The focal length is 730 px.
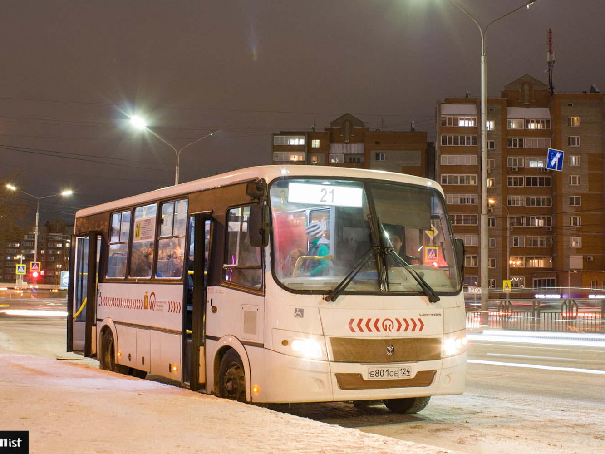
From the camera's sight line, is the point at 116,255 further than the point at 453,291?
Yes

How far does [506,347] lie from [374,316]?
48.0ft

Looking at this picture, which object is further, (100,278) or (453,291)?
(100,278)

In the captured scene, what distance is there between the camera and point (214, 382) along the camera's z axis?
924cm

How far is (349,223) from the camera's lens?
8.53m

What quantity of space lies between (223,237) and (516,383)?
591cm

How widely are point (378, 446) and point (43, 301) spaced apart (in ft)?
173

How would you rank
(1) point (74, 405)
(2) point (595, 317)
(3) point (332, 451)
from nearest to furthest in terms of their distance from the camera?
(3) point (332, 451)
(1) point (74, 405)
(2) point (595, 317)

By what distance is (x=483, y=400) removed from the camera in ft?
33.5

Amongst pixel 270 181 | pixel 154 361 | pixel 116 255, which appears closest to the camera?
pixel 270 181

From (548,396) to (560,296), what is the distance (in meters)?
45.8

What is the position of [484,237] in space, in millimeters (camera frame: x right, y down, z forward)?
(7049, 397, 28298)

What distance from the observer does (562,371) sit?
14213 mm

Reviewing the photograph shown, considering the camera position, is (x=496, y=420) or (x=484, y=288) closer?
(x=496, y=420)

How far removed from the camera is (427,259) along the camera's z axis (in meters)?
8.95

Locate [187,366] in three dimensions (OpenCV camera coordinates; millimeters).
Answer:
(-1572, 1904, 9929)

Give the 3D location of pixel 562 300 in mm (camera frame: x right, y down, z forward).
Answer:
(10289, 2900, 28865)

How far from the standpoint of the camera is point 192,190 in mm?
10553

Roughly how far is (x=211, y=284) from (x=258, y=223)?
173cm

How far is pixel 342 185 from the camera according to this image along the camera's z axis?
28.8 feet

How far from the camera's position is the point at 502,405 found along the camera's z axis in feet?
32.1

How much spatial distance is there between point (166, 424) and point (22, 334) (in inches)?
808

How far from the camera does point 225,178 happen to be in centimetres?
965
